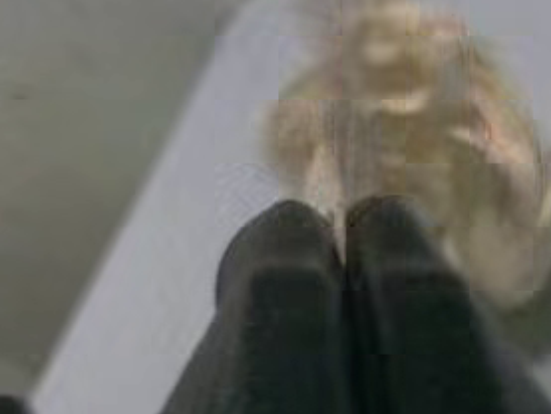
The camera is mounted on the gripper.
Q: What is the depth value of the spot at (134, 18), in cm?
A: 94.5 centimeters.
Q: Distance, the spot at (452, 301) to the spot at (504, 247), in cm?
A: 12.7 centimeters.
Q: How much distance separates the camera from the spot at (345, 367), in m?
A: 0.067 meters.
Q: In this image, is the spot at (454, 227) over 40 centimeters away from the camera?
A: No.
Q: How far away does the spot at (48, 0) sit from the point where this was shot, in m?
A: 0.963 meters.
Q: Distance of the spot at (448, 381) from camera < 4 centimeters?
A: No.
